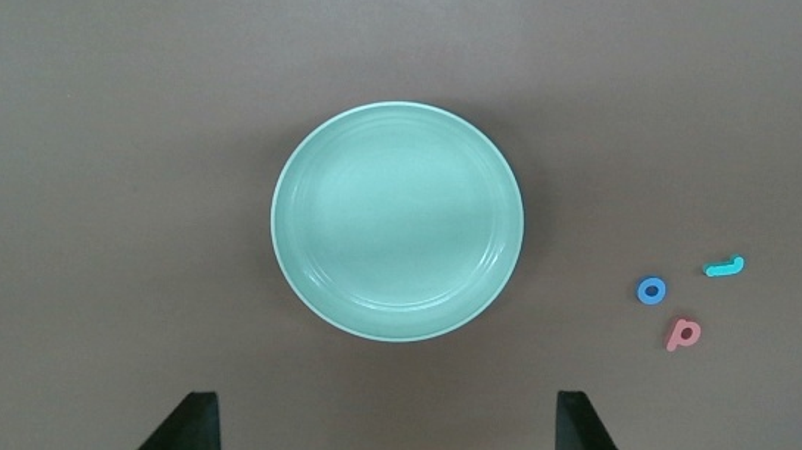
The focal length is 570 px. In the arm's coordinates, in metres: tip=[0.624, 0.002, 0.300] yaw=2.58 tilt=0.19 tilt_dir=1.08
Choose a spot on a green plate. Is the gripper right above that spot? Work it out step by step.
Green plate: pixel (396, 212)
Spot straight below the gripper: (406, 162)
Offset right in the image ≈ -0.009 m
Offset up in the image ≈ -0.042 m
Image right, in the arm's axes = (cos(yaw), sin(yaw)) = (cos(2.58), sin(2.58)) = (-0.846, 0.533)
Image up, in the arm's axes = (-sin(yaw), cos(yaw)) = (-0.533, -0.846)
Move = offset right × image right + offset up × image up = -0.009 × (-0.846, 0.533) + (-0.042) × (-0.533, -0.846) = (0.030, 0.031) m
Target = tip + move = (0.624, 0.002) + (0.030, 0.031) = (0.654, 0.033) m
Length of the move = √(0.030² + 0.031²) = 0.043 m
Lined up (within 0.02 m)? 0.043 ≥ 0.02, so no
